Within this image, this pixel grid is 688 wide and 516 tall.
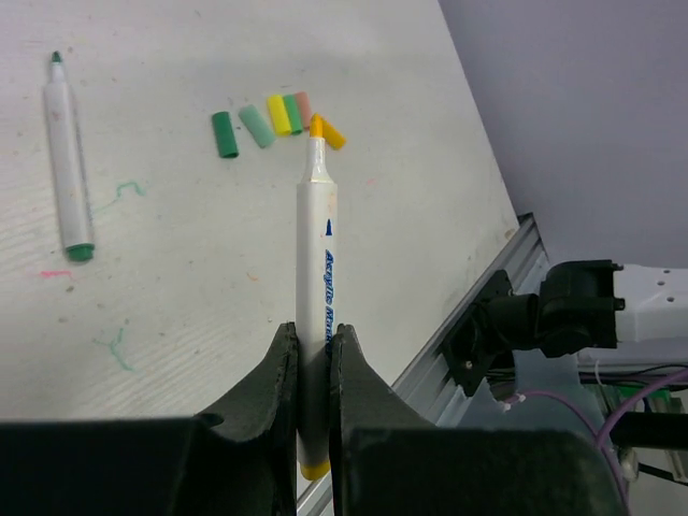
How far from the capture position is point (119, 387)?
0.217m

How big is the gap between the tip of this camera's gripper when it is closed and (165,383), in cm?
13.7

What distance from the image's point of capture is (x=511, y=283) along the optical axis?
0.590 meters

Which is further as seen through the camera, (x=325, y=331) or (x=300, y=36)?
(x=300, y=36)

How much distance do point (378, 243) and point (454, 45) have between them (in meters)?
0.452

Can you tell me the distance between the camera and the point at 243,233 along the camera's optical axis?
0.958 feet

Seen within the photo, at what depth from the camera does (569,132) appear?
25.21 inches

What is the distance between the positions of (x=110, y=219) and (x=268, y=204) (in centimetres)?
11.1

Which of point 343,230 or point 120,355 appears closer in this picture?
point 120,355

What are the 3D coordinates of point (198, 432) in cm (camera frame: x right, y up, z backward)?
(-1.4, -1.6, -3.9)

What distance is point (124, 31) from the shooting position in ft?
0.836

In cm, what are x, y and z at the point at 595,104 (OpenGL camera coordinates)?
(35.8, 22.9, -60.7)

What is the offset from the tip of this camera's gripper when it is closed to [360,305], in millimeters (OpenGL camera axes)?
(17, -14, -219)

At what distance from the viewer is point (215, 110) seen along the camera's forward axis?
29.4 cm

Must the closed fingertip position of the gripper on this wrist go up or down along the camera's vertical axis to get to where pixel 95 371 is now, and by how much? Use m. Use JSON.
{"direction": "down", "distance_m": 0.031}

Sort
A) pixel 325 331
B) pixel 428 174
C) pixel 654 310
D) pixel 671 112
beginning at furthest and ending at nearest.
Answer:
pixel 671 112 > pixel 428 174 > pixel 654 310 > pixel 325 331

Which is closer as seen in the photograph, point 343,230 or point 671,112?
point 343,230

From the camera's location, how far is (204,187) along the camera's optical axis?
276mm

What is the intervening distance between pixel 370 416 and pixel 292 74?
347 mm

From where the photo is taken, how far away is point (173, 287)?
248 millimetres

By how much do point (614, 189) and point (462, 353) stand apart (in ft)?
1.303

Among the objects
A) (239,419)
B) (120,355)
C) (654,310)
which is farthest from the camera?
(654,310)

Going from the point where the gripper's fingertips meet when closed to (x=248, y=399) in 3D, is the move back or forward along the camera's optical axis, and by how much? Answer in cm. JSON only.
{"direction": "back", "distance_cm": 6.7}

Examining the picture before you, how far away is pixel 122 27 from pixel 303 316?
242 mm

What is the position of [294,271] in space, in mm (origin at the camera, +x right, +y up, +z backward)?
(-43, -8, -319)

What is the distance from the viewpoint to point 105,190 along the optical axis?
0.230 meters

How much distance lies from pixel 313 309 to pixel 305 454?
0.134 feet
